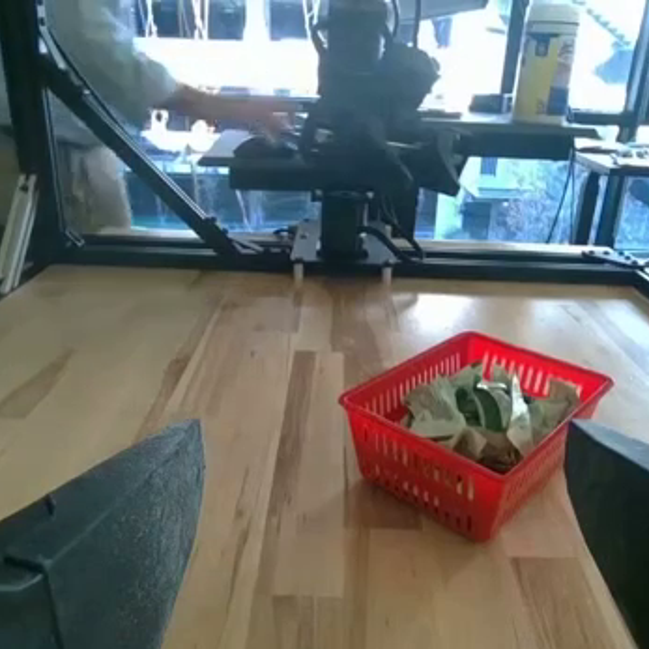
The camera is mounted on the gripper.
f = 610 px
The basket near (468,496) is at a depth of 32 centimeters.
Aiming the tool tip at the basket near (468,496) without moving forward requires 6 centimeters to the right and 13 centimeters down.
